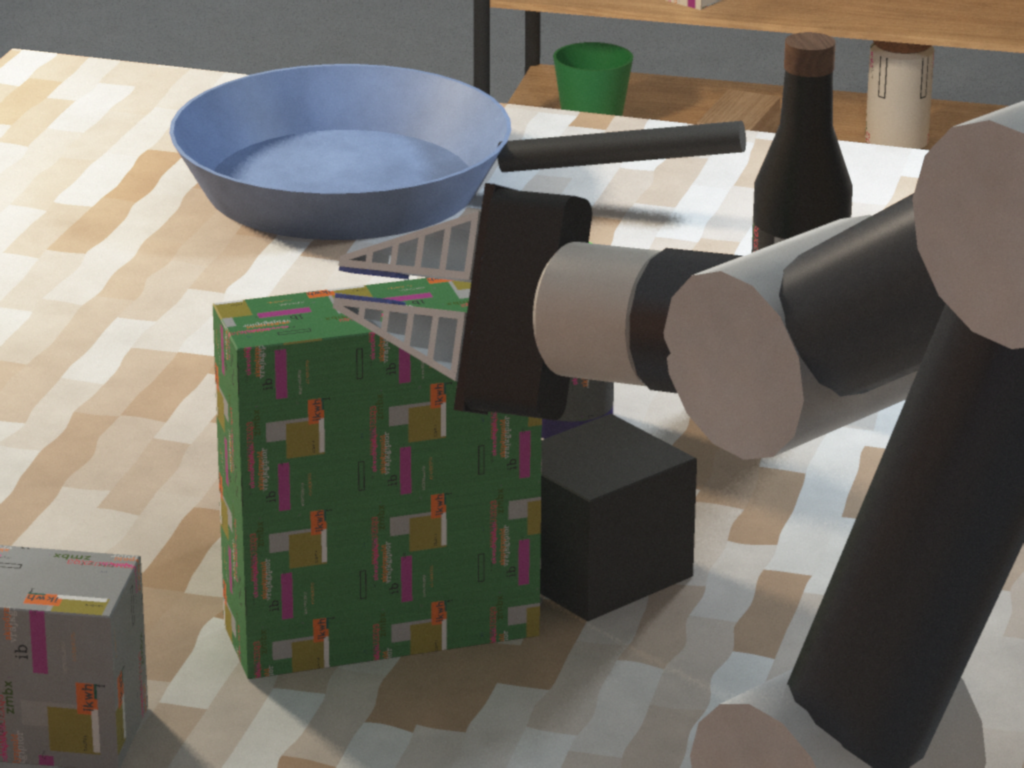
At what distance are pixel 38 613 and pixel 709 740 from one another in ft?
1.41

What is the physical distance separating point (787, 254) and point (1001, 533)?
0.20m

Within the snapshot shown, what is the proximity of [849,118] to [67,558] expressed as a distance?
2.10 meters

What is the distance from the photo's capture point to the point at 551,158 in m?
2.36

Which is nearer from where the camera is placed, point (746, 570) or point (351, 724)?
point (351, 724)

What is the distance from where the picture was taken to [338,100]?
8.214ft

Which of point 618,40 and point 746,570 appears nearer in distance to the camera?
point 746,570

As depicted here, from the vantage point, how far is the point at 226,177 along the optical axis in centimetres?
231.7

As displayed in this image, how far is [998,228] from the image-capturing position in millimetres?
1203

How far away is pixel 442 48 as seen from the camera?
484.6cm

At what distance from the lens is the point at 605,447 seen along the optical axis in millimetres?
1899

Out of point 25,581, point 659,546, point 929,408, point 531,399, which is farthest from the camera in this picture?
point 659,546

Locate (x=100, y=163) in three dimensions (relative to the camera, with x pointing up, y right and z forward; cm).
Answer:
(15.8, -29.5, 245.4)

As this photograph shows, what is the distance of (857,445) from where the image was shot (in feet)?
6.78

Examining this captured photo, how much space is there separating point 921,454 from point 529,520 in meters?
0.56

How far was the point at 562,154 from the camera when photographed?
7.743ft

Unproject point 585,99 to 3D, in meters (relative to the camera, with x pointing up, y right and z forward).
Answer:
(0.303, 0.078, 3.639)
